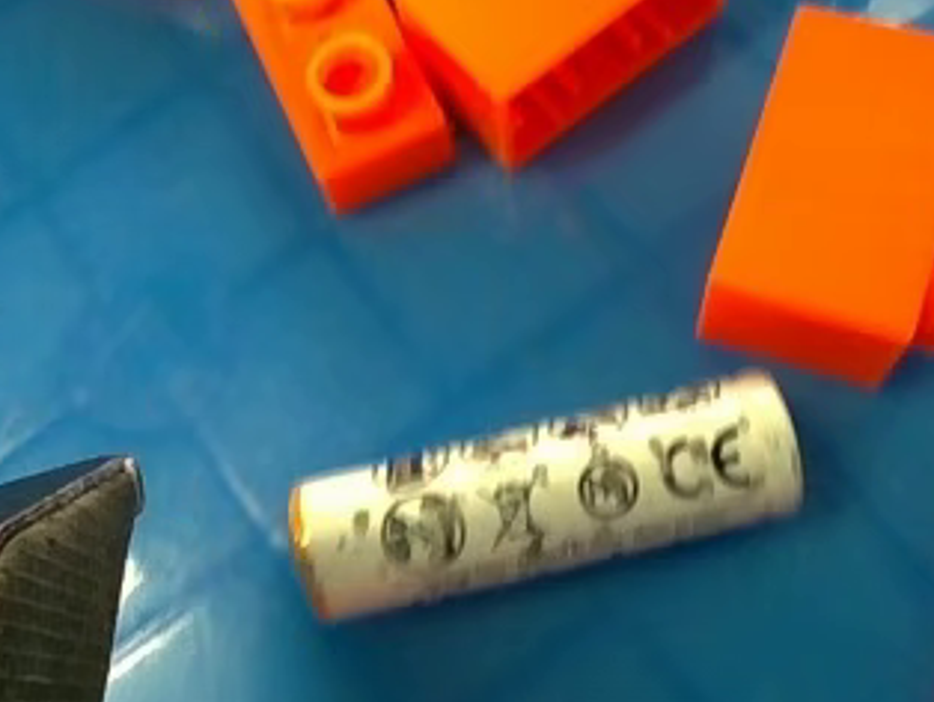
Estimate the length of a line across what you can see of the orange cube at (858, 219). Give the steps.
Real size ~ 3.4 cm
Edges: (817, 371), (910, 29)
Size in the image = sqrt((910 - 817)**2 + (371 - 29)**2) = 354 px
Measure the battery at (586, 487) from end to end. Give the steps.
Real size ~ 4.5 cm
Edges: (294, 559), (791, 437)
Size in the image = sqrt((791 - 294)**2 + (559 - 437)**2) = 512 px
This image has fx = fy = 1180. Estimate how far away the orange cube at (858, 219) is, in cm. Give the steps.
Depth = focal length * real size / size in the image = 1180 * 3.4 / 354 = 11.3 cm
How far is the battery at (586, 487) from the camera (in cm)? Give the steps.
Depth = focal length * real size / size in the image = 1180 * 4.5 / 512 = 10.4 cm
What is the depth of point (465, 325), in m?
0.123
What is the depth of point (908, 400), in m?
0.113
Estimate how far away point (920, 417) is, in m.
0.112
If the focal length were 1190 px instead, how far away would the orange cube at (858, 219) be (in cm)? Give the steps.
Depth = focal length * real size / size in the image = 1190 * 3.4 / 354 = 11.4 cm
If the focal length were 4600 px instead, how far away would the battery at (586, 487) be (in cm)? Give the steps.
Depth = focal length * real size / size in the image = 4600 * 4.5 / 512 = 40.4 cm
